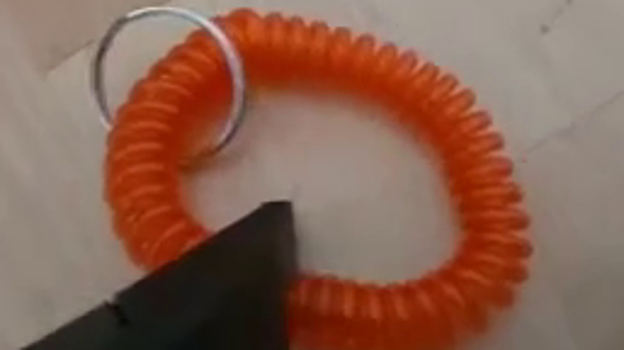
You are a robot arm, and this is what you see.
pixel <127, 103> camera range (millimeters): 115
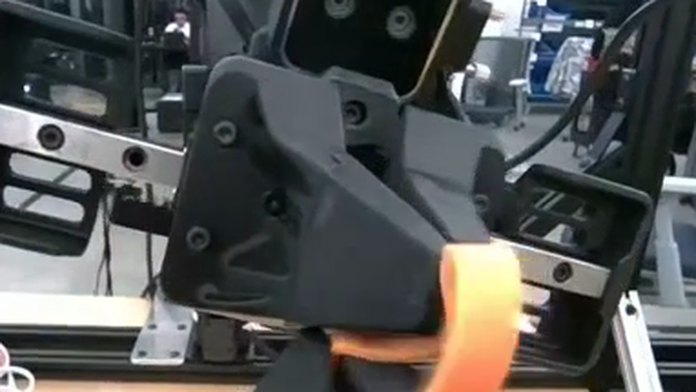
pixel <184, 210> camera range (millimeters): 129
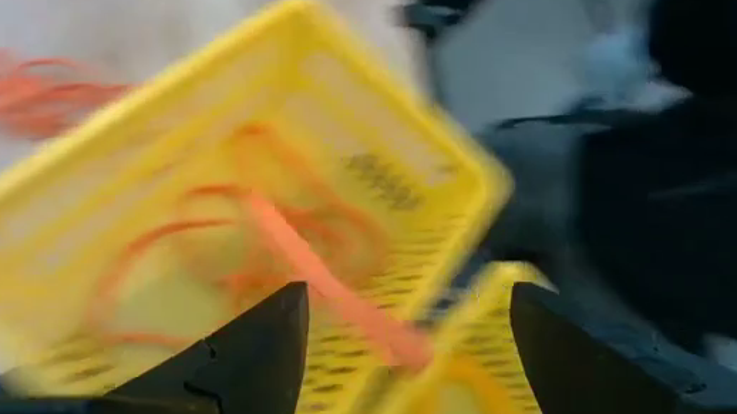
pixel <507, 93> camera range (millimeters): 1775
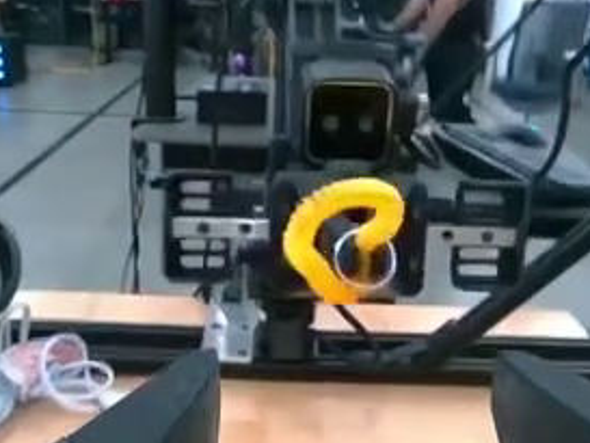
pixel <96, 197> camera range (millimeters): 3813
